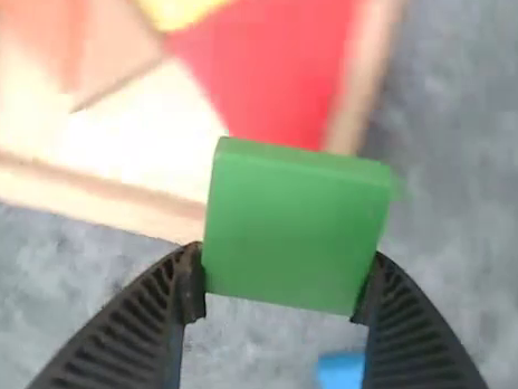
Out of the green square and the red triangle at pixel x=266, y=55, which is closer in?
green square
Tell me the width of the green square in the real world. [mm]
37
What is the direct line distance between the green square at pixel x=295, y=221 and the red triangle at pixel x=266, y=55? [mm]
56
